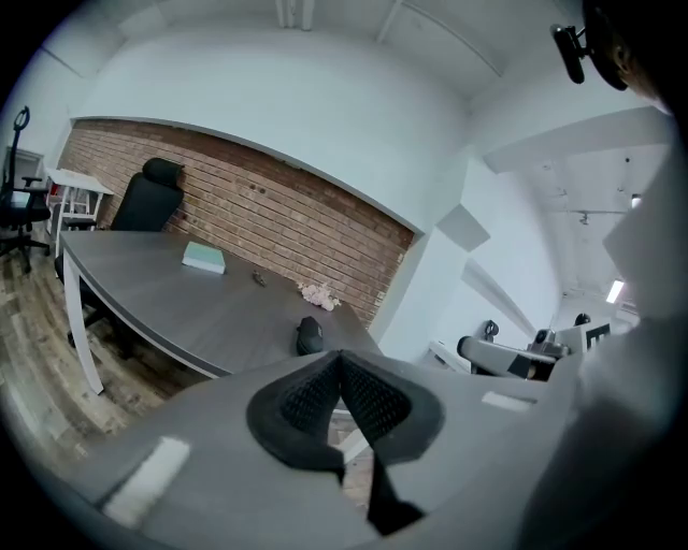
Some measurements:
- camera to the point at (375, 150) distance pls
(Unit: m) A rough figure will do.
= 0.86
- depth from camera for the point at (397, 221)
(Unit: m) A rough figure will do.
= 1.10
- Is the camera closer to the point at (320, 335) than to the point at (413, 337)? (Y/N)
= Y.
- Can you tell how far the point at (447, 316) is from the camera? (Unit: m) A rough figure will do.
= 1.34
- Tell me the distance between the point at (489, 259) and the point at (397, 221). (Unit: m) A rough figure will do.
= 0.99
